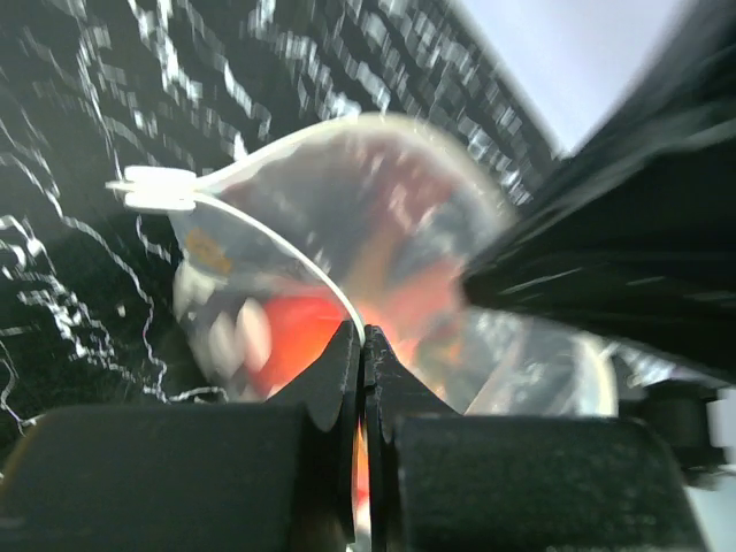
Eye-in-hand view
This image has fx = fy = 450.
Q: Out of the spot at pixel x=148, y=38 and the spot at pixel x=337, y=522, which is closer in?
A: the spot at pixel x=337, y=522
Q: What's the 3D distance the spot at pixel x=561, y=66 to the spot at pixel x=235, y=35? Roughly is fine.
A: 43 centimeters
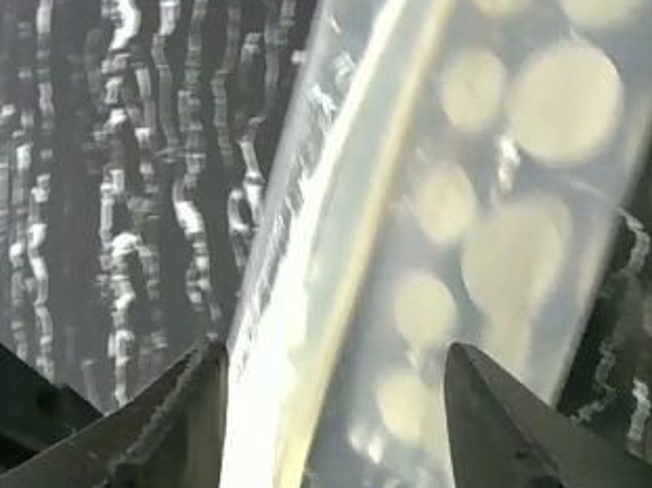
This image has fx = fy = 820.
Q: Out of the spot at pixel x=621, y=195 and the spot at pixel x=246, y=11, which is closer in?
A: the spot at pixel x=621, y=195
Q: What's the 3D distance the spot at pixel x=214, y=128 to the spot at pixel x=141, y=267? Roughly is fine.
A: 11 centimeters
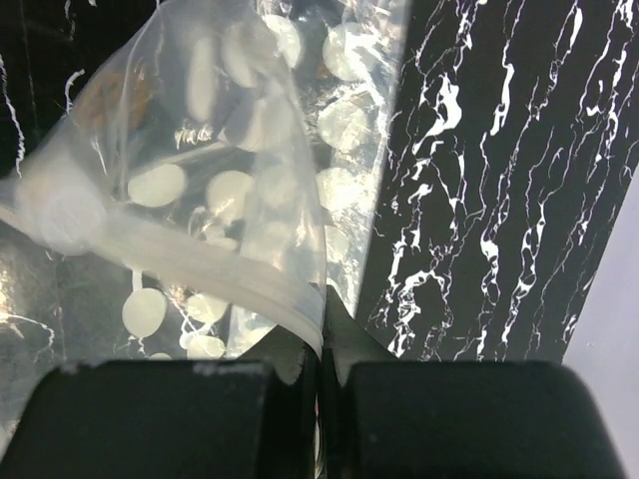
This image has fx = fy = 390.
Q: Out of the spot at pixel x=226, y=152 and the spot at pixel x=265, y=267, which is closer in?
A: the spot at pixel x=226, y=152
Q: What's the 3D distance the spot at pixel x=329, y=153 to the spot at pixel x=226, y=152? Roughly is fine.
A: 7 centimeters
